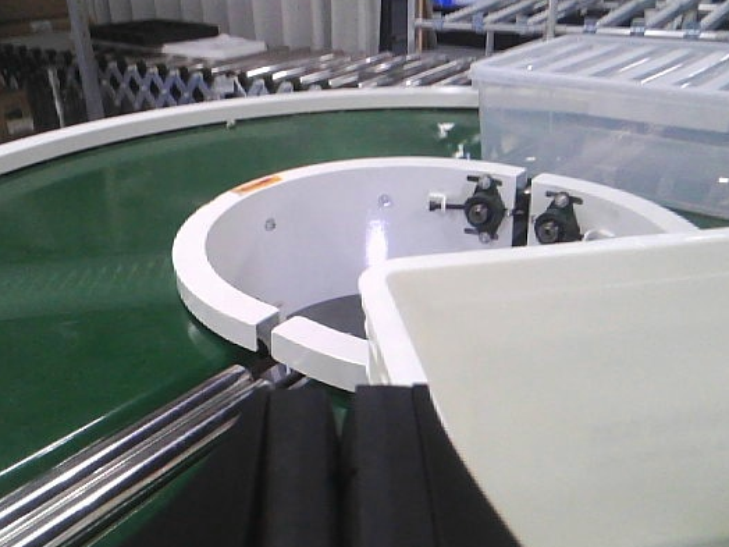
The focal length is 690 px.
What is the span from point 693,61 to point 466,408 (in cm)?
95.5

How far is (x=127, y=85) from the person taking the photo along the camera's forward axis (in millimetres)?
2509

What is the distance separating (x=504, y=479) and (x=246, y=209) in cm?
66.1

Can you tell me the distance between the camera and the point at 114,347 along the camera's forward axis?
70.1cm

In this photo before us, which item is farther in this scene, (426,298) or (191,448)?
(191,448)

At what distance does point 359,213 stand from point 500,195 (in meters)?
0.222

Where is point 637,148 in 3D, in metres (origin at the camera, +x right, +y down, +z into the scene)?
(0.389, -0.179, 0.997)

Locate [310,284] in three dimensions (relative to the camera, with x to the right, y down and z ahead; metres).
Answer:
(-0.087, 0.018, 1.105)

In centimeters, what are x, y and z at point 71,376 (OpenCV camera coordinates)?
(-28.2, 9.9, 65.6)

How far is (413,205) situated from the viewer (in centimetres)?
111.0

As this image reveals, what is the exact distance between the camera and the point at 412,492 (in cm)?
9.1

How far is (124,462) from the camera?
55.3 cm

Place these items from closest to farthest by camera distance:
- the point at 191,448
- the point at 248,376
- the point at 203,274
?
the point at 191,448 < the point at 248,376 < the point at 203,274

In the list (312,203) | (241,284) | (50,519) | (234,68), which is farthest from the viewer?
(234,68)

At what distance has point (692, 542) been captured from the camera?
0.460 meters

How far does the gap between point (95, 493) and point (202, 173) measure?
75.5cm

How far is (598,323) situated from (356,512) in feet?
1.052

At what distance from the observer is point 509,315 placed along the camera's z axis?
37.1cm

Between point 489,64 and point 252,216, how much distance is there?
47.2 centimetres

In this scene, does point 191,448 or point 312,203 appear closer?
point 191,448

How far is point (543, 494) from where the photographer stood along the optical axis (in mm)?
425

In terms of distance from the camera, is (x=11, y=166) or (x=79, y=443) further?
(x=11, y=166)

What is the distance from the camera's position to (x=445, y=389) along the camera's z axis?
382mm
